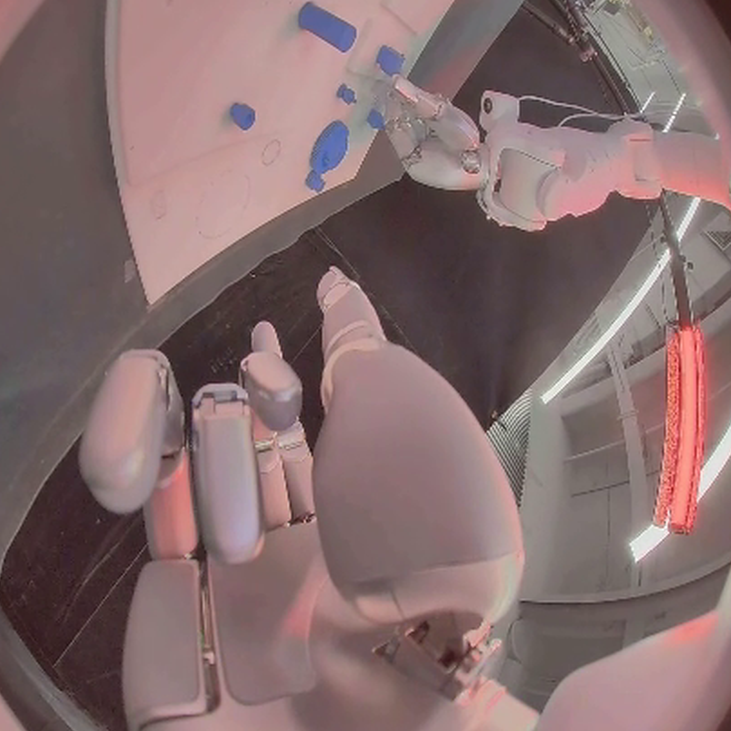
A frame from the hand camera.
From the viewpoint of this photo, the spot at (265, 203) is 242mm away.
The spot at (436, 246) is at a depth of 964mm.
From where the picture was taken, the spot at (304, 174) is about 270mm away.
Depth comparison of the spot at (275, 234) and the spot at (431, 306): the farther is the spot at (431, 306).
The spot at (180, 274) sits 185mm from the camera.
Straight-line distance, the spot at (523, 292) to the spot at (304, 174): 1062mm.
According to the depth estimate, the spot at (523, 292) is 974mm from the camera.
